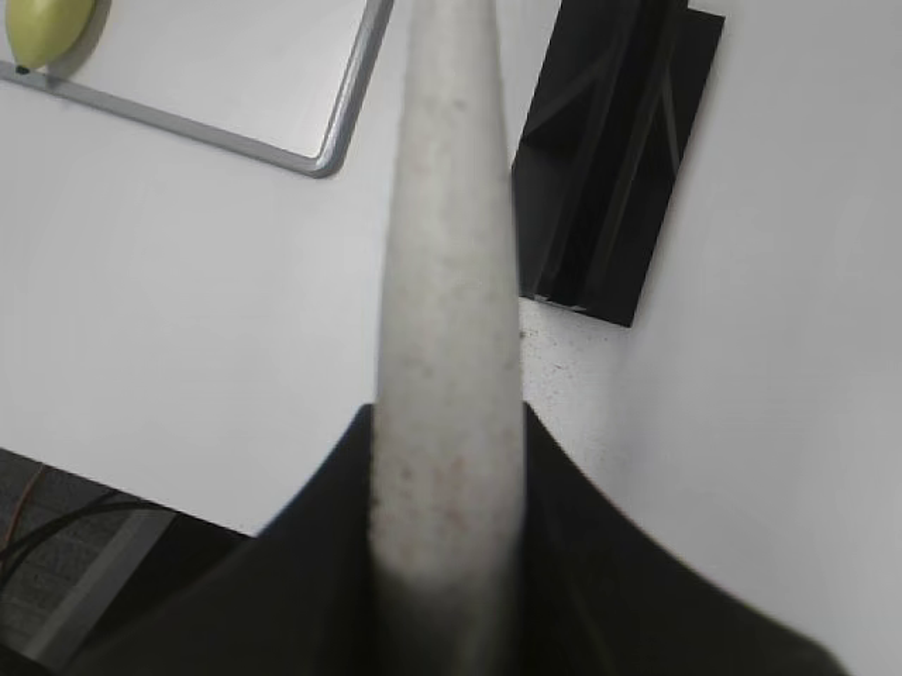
In a straight line, how far is the banana from the fingertips? Measure in mm. A rough figure will do. Digits only.
342
